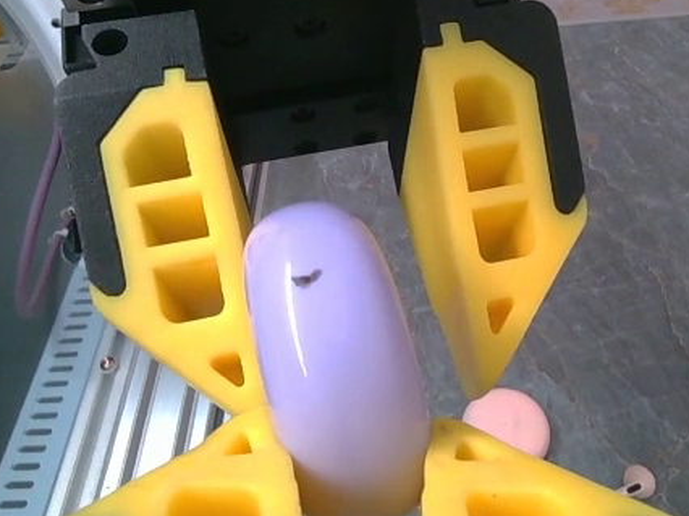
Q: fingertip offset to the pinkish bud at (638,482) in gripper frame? 0.142 meters right, then 0.200 meters down, then 0.169 meters forward
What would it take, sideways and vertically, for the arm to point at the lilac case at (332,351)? 0.005 meters left, then 0.026 meters up
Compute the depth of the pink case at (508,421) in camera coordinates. 0.355 meters
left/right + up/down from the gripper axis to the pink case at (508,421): 0.078 meters right, then 0.187 meters down
